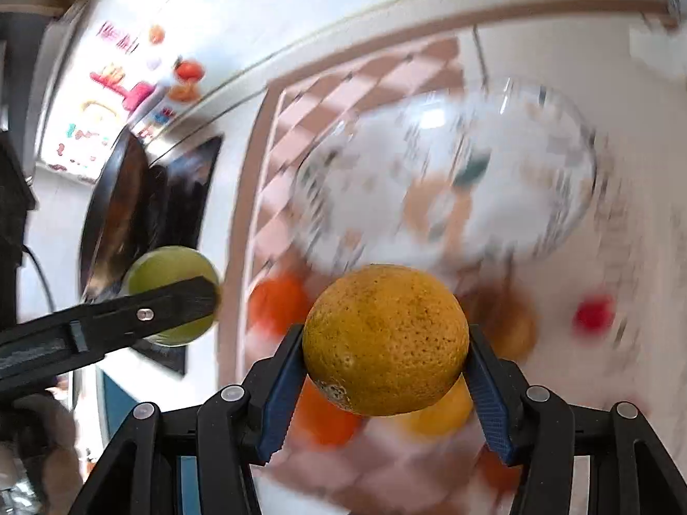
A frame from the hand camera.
> For a 3 cm opening, is the yellow fruit at x=384, y=337 narrow enough?
No.
> I'd like the distance from the camera to the yellow fruit at x=384, y=337. Measure in centimetres. Just the number.
8.8
